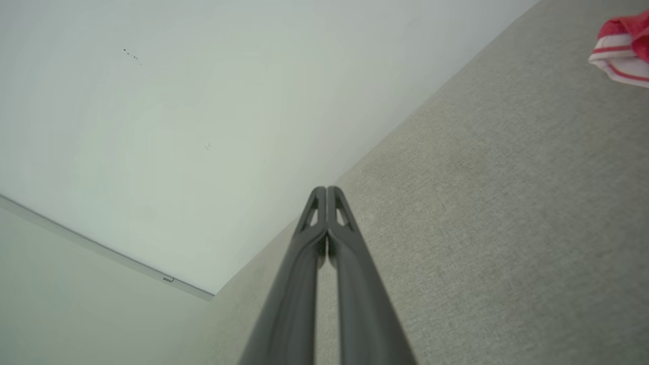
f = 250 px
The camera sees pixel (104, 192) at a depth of 30 in.
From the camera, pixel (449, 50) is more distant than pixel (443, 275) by 13 in.
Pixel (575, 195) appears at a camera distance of 6 in.
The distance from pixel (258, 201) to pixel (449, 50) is 25 in.
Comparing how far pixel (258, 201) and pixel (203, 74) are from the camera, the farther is pixel (258, 201).
